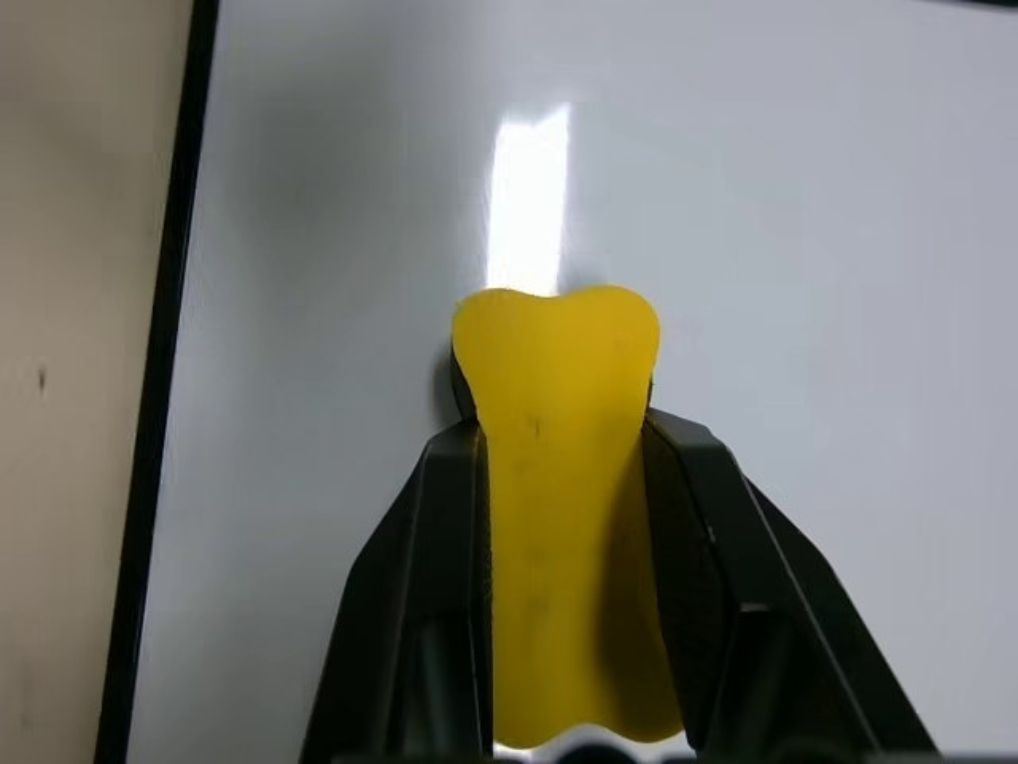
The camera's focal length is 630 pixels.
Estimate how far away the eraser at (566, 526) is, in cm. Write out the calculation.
True size ≈ 6.1 cm
Endpoints: (554, 296), (577, 722)
Size in pixels = √((577 − 554)² + (722 − 296)²) = 427 px
Depth = focal length × true size ÷ size in pixels = 630 × 6.1 ÷ 427 = 9.0 cm
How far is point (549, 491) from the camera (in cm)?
9.0
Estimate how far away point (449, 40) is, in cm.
12.6
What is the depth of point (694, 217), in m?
0.132
